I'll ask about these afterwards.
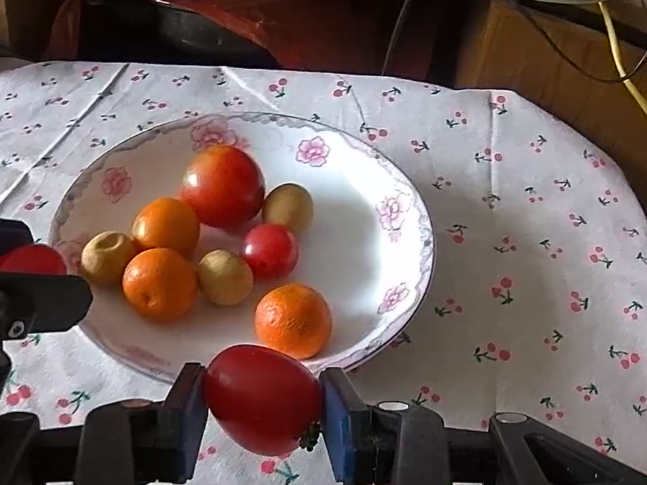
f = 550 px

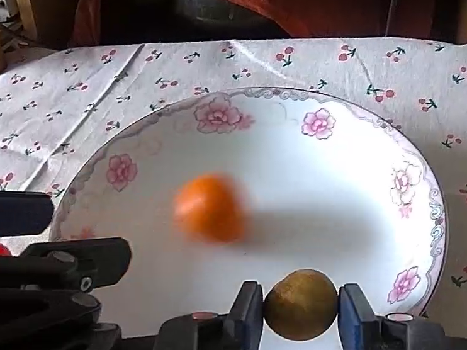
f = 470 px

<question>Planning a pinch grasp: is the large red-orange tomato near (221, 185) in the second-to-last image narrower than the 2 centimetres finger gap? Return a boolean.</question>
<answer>False</answer>
